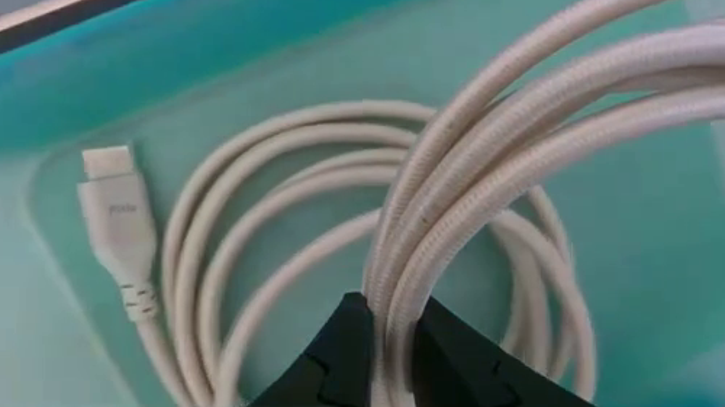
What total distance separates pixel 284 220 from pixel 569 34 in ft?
0.322

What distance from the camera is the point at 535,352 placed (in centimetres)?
16.3

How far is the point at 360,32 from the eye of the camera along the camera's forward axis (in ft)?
0.497

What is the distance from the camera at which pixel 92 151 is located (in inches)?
5.36

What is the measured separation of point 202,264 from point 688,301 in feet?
0.588

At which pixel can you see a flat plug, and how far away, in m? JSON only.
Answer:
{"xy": [115, 210], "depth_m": 0.138}

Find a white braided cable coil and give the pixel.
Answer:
(557, 94)

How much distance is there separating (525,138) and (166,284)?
113 millimetres

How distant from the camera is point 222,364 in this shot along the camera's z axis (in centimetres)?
14.4

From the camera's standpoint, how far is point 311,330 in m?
0.161

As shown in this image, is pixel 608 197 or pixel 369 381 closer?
pixel 369 381

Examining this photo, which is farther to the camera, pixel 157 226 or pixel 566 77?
pixel 157 226

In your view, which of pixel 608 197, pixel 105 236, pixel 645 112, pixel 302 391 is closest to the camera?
pixel 302 391

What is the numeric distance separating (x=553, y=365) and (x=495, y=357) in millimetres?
112

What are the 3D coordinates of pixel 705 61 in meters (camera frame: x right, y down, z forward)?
(0.063, -0.026, 0.090)

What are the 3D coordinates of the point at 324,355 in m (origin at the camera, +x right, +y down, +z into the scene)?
(-0.006, 0.024, 0.074)

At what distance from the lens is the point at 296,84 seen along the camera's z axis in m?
0.151

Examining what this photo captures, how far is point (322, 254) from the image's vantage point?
0.152 meters

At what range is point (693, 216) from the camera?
0.581 ft
